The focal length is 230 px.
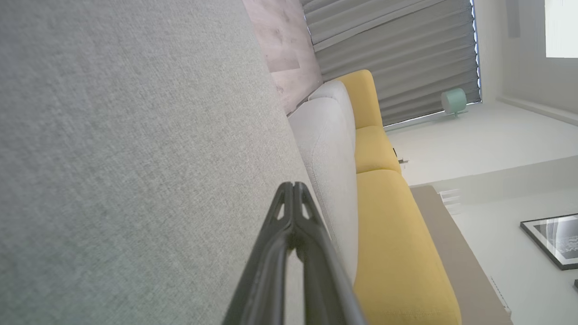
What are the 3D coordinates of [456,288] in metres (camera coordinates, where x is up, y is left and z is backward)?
(-0.587, -0.782, -1.020)

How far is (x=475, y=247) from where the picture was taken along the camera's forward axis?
4.726 feet

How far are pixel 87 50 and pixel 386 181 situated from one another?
1.58m

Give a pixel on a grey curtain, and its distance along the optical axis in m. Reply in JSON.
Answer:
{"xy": [395, 46], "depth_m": 3.134}

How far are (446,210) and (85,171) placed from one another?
6.044 feet

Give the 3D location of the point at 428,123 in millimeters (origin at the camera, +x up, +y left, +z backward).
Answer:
(517, -1856, -3055)

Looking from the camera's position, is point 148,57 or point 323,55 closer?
point 148,57

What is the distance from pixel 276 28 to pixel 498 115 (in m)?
2.69

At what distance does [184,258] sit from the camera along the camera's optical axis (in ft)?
0.47

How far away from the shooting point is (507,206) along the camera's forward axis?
165.5 centimetres

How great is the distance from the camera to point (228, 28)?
10.88 inches

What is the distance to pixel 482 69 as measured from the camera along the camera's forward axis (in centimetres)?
298.9

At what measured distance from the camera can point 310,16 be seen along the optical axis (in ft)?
10.51

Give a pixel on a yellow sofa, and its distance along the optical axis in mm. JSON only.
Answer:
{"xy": [395, 256], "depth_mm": 928}

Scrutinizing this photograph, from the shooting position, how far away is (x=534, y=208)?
155.6 cm

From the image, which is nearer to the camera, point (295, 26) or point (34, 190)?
point (34, 190)

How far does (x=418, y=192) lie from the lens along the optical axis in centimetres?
179.3

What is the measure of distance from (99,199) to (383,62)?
3.71m

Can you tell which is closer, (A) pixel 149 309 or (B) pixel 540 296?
(A) pixel 149 309
